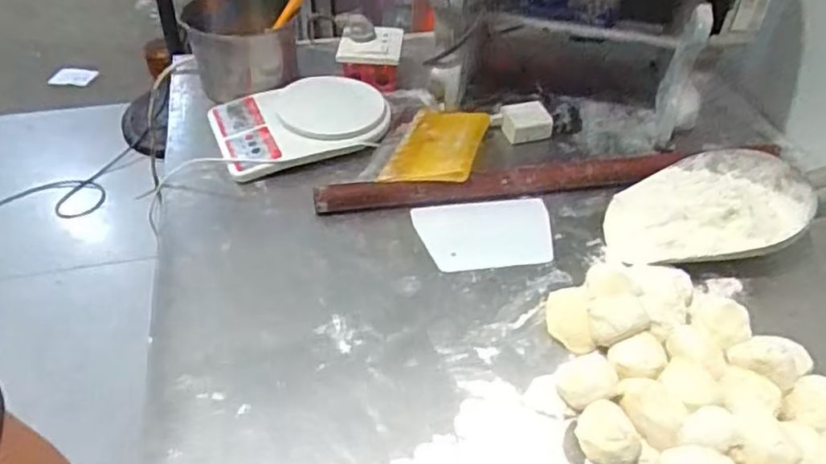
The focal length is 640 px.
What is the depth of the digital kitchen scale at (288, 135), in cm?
82.2
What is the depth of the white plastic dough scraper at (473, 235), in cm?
69.9
